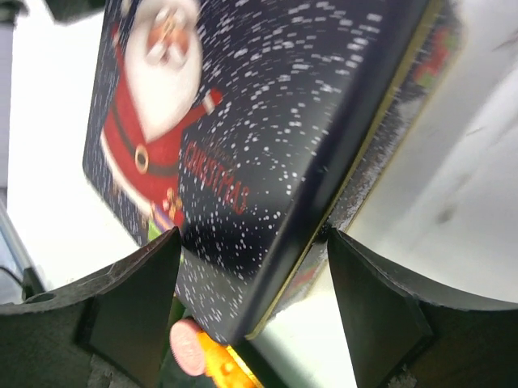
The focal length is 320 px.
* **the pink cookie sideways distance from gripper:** 0.054 m to the left
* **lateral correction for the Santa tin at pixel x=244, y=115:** 0.003 m to the left
